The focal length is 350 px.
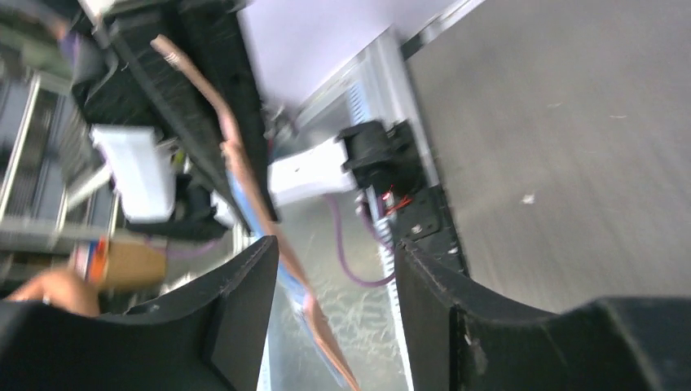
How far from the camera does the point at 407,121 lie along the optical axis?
0.589m

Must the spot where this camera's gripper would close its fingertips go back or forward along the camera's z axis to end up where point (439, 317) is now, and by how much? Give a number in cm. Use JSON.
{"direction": "back", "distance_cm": 6.9}

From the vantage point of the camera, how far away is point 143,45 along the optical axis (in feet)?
0.545

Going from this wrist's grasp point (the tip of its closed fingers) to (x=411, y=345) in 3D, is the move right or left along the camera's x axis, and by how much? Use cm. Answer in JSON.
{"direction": "right", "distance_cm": 2.6}

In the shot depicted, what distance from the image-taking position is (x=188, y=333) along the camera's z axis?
0.062 m

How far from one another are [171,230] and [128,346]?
0.461 metres

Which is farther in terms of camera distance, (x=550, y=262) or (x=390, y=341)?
(x=390, y=341)

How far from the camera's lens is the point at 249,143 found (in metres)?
0.194

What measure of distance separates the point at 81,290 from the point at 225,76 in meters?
1.186

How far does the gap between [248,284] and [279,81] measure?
0.722 meters

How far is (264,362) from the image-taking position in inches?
29.11

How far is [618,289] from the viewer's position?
35.6 cm

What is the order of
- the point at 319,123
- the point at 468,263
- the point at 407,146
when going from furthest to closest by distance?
the point at 319,123
the point at 407,146
the point at 468,263

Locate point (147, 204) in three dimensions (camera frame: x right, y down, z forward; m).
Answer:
(-0.236, 0.005, 0.428)

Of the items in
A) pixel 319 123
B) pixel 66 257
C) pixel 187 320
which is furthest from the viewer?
pixel 66 257

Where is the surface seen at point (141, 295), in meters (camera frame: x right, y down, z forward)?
(-2.017, 0.964, 3.532)

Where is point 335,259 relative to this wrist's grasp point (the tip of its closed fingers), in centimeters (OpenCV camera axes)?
(-0.8, 9.1, 50.0)

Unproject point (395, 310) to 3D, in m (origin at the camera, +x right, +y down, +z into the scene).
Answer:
(0.083, 0.169, 0.536)

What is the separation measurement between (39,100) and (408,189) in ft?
13.667

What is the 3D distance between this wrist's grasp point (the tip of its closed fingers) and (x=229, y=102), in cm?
10.0

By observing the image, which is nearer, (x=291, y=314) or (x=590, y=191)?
(x=590, y=191)

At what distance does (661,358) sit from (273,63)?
759 millimetres

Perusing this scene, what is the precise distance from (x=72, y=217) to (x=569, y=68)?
151.22 inches

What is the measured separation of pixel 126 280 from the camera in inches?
124.13

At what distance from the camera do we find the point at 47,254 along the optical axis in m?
3.230

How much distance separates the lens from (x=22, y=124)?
3.145 m

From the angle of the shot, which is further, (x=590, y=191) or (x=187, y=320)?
(x=590, y=191)
